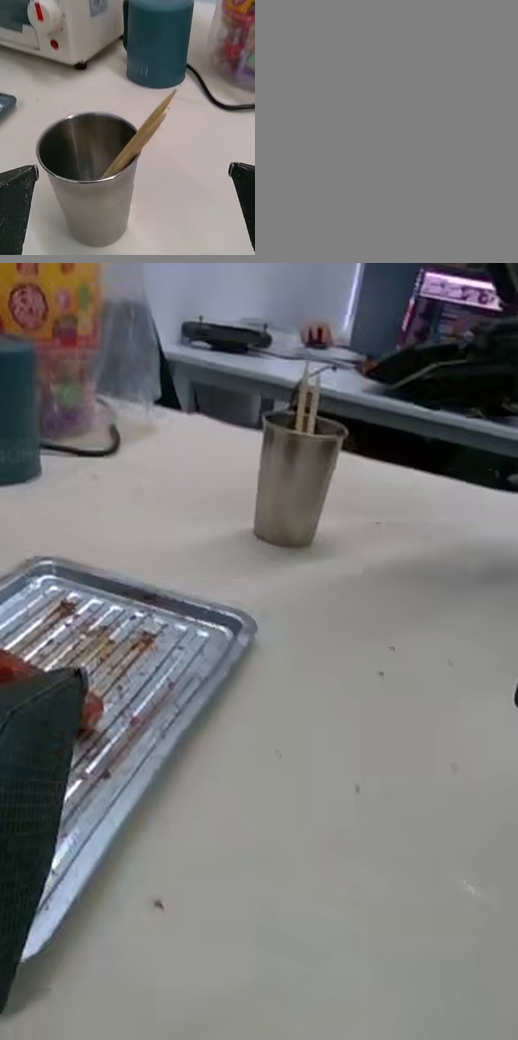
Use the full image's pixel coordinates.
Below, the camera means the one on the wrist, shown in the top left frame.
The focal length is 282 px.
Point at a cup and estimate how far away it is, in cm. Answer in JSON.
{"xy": [90, 186], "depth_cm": 16.2}
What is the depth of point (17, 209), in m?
0.084
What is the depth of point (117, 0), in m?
0.391
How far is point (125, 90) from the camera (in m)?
0.390
